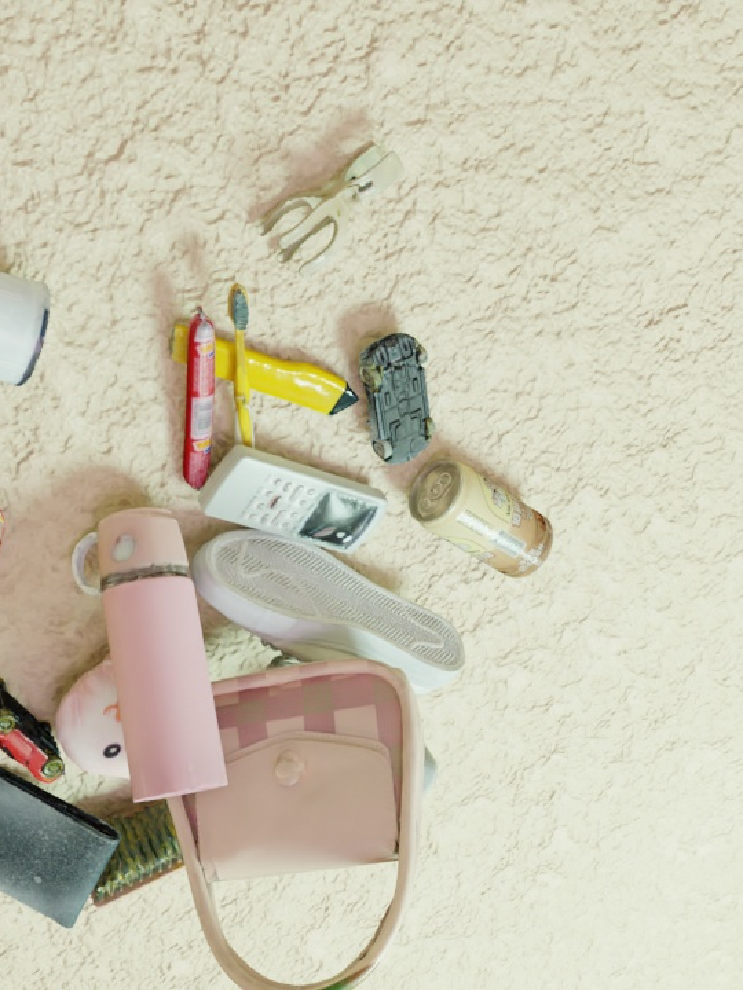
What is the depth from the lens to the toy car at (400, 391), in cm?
92.6
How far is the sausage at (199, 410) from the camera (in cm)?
86.9
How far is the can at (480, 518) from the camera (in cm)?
99.7
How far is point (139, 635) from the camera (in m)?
0.846
